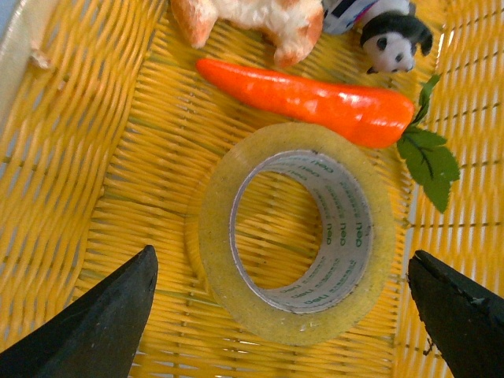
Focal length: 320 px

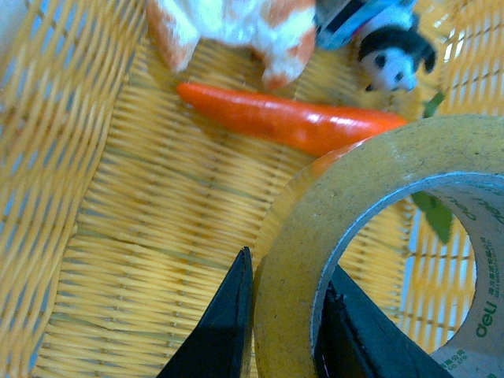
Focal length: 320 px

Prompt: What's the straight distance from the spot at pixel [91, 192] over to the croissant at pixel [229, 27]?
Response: Approx. 11.6 cm.

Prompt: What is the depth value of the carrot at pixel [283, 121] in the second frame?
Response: Approx. 17.7 cm.

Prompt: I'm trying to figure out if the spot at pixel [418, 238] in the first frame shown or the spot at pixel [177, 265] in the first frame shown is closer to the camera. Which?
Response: The spot at pixel [177, 265] in the first frame shown.

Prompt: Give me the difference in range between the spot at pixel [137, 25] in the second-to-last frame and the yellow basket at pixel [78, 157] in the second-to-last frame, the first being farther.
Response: Approx. 2.5 cm.

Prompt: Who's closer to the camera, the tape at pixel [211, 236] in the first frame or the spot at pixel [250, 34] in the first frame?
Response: The tape at pixel [211, 236] in the first frame.

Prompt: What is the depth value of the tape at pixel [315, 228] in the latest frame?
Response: Approx. 7.5 cm.

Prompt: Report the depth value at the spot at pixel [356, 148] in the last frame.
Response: Approx. 7.6 cm.

